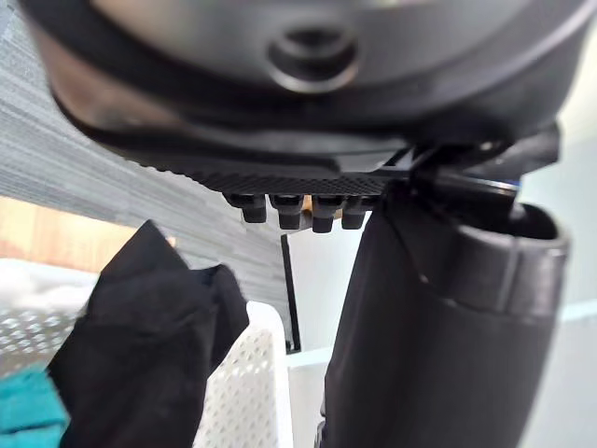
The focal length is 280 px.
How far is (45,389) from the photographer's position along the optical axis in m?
0.151

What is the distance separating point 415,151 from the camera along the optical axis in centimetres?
5.9

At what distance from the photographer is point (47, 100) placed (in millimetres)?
672

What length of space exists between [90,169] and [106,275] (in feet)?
2.434

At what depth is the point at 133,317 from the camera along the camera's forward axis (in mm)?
169

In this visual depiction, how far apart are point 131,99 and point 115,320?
0.520ft

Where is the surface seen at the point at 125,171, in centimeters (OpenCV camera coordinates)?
(-54.4, -20.2, 81.9)

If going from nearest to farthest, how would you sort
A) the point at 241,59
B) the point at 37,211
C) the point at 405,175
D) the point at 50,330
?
the point at 241,59, the point at 405,175, the point at 50,330, the point at 37,211

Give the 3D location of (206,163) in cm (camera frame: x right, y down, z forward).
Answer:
(-2.4, -1.8, 6.4)

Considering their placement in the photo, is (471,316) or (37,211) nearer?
(471,316)

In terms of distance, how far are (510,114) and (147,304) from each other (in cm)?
19.7

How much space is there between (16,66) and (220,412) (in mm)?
895

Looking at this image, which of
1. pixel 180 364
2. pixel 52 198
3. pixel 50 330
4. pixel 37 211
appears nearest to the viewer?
pixel 50 330

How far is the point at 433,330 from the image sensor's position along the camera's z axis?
54mm

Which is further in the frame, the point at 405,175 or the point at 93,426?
the point at 93,426

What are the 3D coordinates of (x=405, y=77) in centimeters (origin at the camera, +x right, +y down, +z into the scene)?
(1.6, -2.7, 4.5)

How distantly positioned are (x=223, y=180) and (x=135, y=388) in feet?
0.529

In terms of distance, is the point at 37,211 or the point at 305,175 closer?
the point at 305,175

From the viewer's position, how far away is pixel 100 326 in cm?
16.1

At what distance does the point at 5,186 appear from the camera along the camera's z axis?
1.805 feet

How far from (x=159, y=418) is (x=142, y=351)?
0.045 metres

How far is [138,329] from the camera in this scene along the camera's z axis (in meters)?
0.170

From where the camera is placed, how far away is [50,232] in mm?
232
